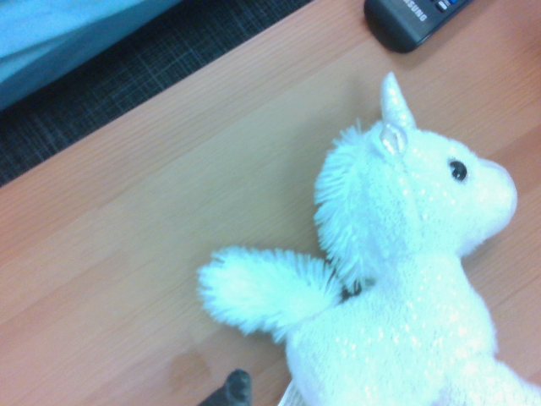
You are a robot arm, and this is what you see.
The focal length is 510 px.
**Need depth of the spot at (373, 104) from the camera.
[1] 33.0 centimetres [2] 20.3 centimetres**
1

